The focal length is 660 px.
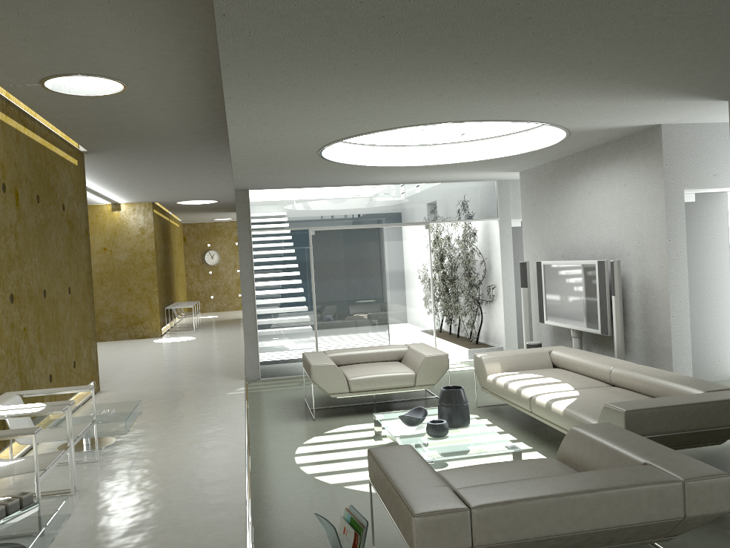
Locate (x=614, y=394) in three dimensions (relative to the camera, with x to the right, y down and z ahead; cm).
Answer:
(200, 96, 527)

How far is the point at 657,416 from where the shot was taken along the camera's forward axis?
13.7 ft

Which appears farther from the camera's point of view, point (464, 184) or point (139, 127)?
point (464, 184)

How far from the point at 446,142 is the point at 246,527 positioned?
5130 mm

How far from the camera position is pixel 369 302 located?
9.58m

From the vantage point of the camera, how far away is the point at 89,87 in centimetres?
612

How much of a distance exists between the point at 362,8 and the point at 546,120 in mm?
3138

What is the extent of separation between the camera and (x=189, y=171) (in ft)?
37.1

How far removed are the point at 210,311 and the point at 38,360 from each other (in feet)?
57.5

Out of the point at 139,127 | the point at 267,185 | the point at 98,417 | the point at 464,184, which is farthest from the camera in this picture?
the point at 464,184

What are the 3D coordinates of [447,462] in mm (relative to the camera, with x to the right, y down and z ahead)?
(643, 1471, 5138)

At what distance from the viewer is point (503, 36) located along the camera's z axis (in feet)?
10.9

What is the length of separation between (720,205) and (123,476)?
5.93 m

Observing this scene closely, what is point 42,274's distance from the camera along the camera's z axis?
6.89 meters

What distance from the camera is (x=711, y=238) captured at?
6344 millimetres

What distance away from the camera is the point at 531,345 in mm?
8157

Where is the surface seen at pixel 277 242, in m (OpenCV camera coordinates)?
(-1.25, -0.44, 9.37)

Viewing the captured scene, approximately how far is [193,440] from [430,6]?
475cm

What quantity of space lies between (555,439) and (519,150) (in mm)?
3274

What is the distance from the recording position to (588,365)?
6.00m

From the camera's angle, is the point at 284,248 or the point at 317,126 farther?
the point at 284,248

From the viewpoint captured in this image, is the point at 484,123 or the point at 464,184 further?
the point at 464,184

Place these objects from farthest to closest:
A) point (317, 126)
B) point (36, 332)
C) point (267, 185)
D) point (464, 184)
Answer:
1. point (464, 184)
2. point (267, 185)
3. point (36, 332)
4. point (317, 126)
